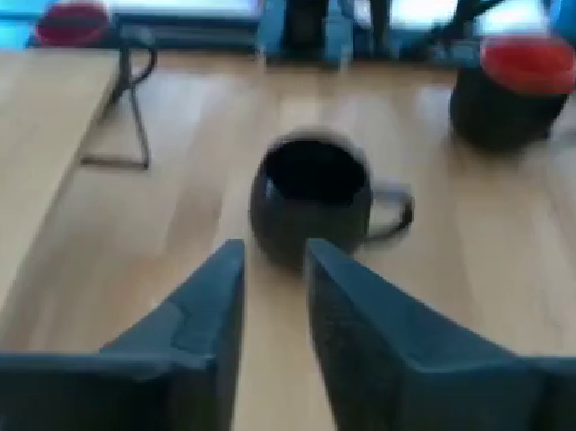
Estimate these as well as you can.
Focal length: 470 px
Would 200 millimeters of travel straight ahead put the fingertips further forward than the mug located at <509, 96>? No.
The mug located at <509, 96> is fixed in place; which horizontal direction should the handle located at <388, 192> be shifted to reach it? right
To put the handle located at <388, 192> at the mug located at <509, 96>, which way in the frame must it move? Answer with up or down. up
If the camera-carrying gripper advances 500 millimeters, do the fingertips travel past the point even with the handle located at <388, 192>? Yes.
